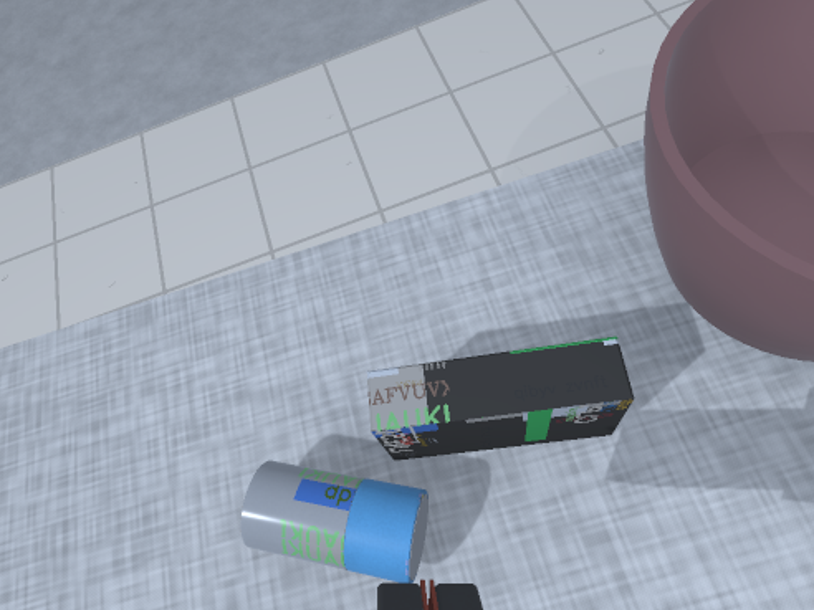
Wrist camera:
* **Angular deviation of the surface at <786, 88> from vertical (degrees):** 17
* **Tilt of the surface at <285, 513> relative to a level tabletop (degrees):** 10
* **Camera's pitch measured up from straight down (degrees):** 28
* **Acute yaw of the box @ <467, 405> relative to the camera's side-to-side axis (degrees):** 6
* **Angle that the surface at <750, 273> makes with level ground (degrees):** 83
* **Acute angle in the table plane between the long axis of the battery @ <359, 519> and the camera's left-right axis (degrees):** 11
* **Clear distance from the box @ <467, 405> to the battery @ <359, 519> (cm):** 0.9
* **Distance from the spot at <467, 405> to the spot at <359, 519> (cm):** 4.3
